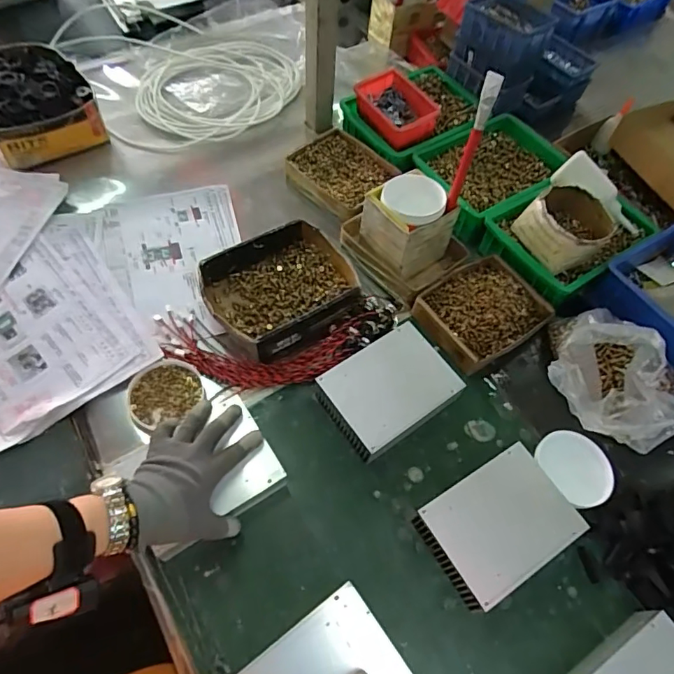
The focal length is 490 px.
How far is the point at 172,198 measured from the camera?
879 millimetres

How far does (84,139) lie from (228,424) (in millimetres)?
678

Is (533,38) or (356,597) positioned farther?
(533,38)

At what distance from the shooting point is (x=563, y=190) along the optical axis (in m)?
0.753

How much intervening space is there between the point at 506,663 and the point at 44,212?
0.930 m

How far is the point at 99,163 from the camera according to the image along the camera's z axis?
0.942 m

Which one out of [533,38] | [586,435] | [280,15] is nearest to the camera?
[586,435]

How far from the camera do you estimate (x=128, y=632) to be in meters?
0.882

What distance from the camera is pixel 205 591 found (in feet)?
1.819

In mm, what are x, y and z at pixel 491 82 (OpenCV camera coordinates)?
(181, -297, 577)

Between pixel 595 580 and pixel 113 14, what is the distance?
146.9 cm

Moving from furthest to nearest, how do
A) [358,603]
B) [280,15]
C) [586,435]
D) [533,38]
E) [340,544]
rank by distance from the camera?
[280,15]
[533,38]
[586,435]
[340,544]
[358,603]

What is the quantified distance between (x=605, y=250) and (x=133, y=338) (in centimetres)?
72.9

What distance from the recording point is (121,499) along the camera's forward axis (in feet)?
1.563

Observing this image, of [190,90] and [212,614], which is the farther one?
[190,90]

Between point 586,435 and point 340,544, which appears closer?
point 340,544

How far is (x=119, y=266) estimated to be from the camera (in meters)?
0.786

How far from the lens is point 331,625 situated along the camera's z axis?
0.504m

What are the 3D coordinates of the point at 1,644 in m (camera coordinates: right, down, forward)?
(-0.583, 0.534, 0.859)

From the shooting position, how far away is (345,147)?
900mm

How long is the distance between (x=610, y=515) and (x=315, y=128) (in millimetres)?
814

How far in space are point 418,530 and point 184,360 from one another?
39.0cm

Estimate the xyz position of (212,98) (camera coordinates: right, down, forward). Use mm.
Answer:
(-254, -487, 1012)
